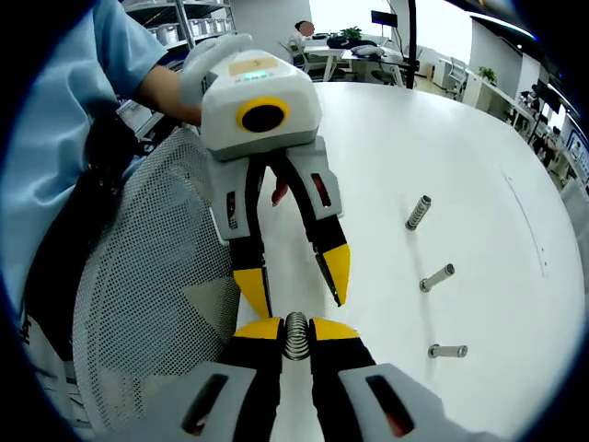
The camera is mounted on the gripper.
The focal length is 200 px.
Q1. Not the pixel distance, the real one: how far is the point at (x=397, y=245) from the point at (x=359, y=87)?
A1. Around 59.2 centimetres, point to point.

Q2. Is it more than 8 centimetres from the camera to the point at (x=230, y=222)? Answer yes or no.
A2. yes

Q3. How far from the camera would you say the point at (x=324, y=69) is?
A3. Roughly 159.7 centimetres.

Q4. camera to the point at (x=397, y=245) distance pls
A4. Looks like 22.0 centimetres.

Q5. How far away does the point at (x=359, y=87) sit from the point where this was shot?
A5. I'd say 51.3 centimetres.

